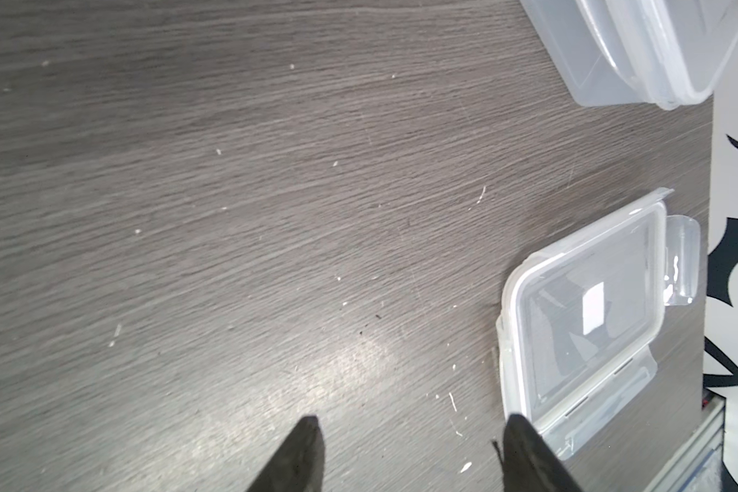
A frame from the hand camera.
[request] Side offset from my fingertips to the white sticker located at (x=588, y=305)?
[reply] Maybe 16.1 cm to the right.
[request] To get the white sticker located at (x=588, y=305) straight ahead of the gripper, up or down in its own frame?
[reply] Go down.
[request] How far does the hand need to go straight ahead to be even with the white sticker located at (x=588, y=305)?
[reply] Roughly 19.7 cm.
